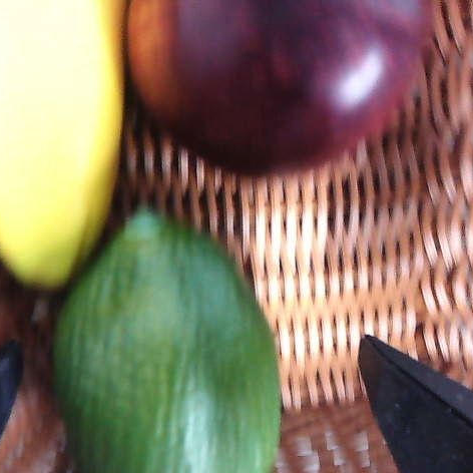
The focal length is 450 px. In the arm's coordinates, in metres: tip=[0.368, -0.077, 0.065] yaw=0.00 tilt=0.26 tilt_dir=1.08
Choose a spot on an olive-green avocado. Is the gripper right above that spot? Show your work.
Olive-green avocado: at (166, 351)
Going straight down, the gripper lands at: (196, 350)
Offset right in the picture ≈ -0.010 m
Offset up in the picture ≈ 0.009 m
Picture right, in the arm's axes = (cos(yaw), sin(yaw)) = (cos(0.00), sin(0.00)) = (1.000, 0.000)
Picture up, in the arm's axes = (-sin(yaw), cos(yaw)) = (0.000, 1.000)
Move = offset right * picture right + offset up * picture up = -0.010 * (1.000, 0.000) + 0.009 * (0.000, 1.000) = (-0.010, 0.009) m
Goal = tip + move = (0.368, -0.077) + (-0.010, 0.009) = (0.358, -0.068) m
Distance to move = sqrt((-0.010)^2 + 0.009^2) = 0.013 m
Lined up (within 0.02 m)? 0.013 < 0.02, so yes
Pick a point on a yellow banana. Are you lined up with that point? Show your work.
Yellow banana: at (36, 131)
Going straight down, the gripper lands at: (196, 350)
Offset right in the picture ≈ -0.037 m
Offset up in the picture ≈ 0.057 m
Picture right, in the arm's axes = (cos(yaw), sin(yaw)) = (cos(0.00), sin(0.00)) = (1.000, 0.000)
Picture up, in the arm's axes = (-sin(yaw), cos(yaw)) = (0.000, 1.000)
Move = offset right * picture right + offset up * picture up = -0.037 * (1.000, 0.000) + 0.057 * (0.000, 1.000) = (-0.037, 0.057) m
Goal = tip + move = (0.368, -0.077) + (-0.037, 0.057) = (0.331, -0.020) m
Distance to move = sqrt((-0.037)^2 + 0.057^2) = 0.068 m
Lined up (within 0.02 m)? 0.068 >= 0.02, so no
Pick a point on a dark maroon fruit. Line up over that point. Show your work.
Dark maroon fruit: at (276, 70)
Going straight down, the gripper lands at: (196, 350)
Offset right in the picture ≈ 0.012 m
Offset up in the picture ≈ 0.067 m
Picture right, in the arm's axes = (cos(yaw), sin(yaw)) = (cos(0.00), sin(0.00)) = (1.000, 0.000)
Picture up, in the arm's axes = (-sin(yaw), cos(yaw)) = (0.000, 1.000)
Move = offset right * picture right + offset up * picture up = 0.012 * (1.000, 0.000) + 0.067 * (0.000, 1.000) = (0.012, 0.067) m
Goal = tip + move = (0.368, -0.077) + (0.012, 0.067) = (0.380, -0.010) m
Distance to move = sqrt(0.012^2 + 0.067^2) = 0.068 m
Lined up to begin with (within 0.02 m)? 0.068 >= 0.02, so no
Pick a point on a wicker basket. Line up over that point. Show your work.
Wicker basket: at (346, 261)
Going straight down, the gripper lands at: (196, 350)
Offset right in the picture ≈ 0.058 m
Offset up in the picture ≈ 0.017 m
Picture right, in the arm's axes = (cos(yaw), sin(yaw)) = (cos(0.00), sin(0.00)) = (1.000, 0.000)
Picture up, in the arm's axes = (-sin(yaw), cos(yaw)) = (0.000, 1.000)
Move = offset right * picture right + offset up * picture up = 0.058 * (1.000, 0.000) + 0.017 * (0.000, 1.000) = (0.058, 0.017) m
Goal = tip + move = (0.368, -0.077) + (0.058, 0.017) = (0.426, -0.060) m
Distance to move = sqrt(0.058^2 + 0.017^2) = 0.060 m
Lined up to begin with (within 0.02 m)? 0.060 >= 0.02, so no
